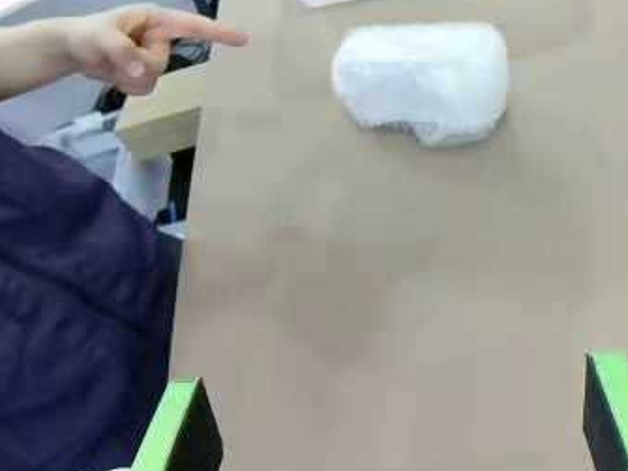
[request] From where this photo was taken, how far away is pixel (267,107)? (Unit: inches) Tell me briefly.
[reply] The depth is 27.4 inches.
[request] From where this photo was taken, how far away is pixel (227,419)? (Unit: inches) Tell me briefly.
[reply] The depth is 21.5 inches.
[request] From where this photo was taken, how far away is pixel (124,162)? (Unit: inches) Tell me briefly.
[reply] The depth is 74.3 inches.
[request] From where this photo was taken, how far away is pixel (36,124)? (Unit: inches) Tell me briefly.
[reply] The depth is 93.6 inches.
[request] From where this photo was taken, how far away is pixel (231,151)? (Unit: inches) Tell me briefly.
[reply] The depth is 27.0 inches.
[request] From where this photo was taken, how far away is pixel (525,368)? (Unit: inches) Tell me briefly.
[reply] The depth is 18.9 inches.
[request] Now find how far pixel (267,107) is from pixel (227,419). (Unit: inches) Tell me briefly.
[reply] They're about 12.6 inches apart.
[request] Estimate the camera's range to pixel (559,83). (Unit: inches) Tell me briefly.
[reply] 23.1 inches.
